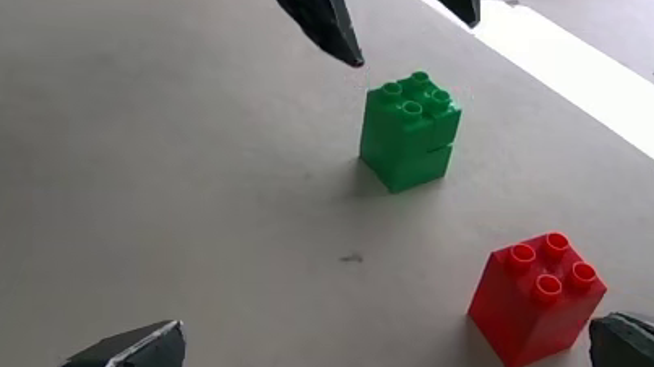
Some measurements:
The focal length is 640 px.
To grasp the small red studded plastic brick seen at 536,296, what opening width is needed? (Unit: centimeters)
4.7

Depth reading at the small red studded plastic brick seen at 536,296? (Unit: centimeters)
21.4

